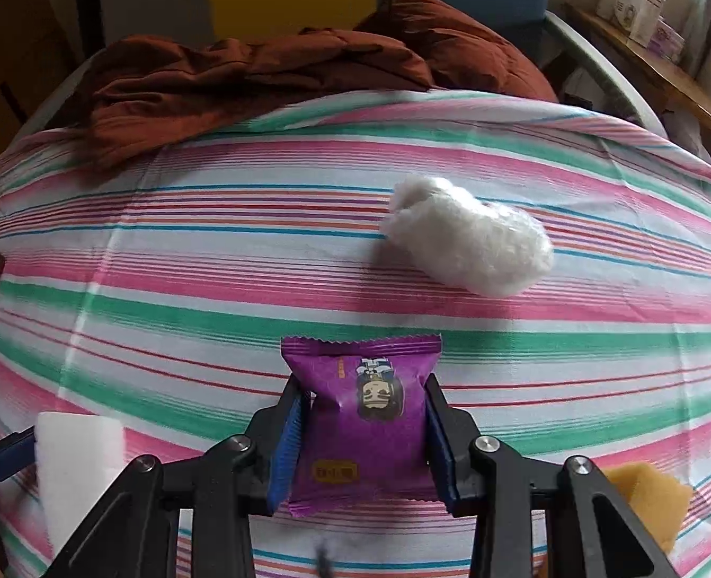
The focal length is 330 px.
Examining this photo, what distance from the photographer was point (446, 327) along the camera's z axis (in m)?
0.134

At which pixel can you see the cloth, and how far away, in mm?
(157,269), 147 mm

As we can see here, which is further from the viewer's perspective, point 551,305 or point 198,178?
point 198,178

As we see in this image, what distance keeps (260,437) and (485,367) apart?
0.305ft

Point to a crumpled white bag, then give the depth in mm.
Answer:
(470, 243), 118 mm

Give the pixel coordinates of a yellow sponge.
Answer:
(645, 502)

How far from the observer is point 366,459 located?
0.084 metres

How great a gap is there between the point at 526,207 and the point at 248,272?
15.2cm

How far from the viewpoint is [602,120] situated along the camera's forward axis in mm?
177

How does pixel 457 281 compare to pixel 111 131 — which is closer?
pixel 457 281

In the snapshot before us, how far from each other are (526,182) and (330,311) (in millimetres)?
139

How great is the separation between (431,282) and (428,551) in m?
0.115

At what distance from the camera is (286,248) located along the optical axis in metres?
0.151

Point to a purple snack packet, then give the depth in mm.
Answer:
[366, 412], 88 mm

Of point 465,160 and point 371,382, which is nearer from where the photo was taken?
point 371,382

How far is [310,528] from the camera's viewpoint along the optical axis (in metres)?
0.098

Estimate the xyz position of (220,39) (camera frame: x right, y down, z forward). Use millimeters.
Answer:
(-311, -572, 536)

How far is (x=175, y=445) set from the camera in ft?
0.363

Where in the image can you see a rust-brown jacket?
(263, 68)

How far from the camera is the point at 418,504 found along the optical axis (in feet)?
0.336

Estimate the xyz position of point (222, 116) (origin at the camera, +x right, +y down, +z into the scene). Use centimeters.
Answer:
(-8.7, -11.2, 17.8)

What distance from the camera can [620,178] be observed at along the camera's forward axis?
176 mm
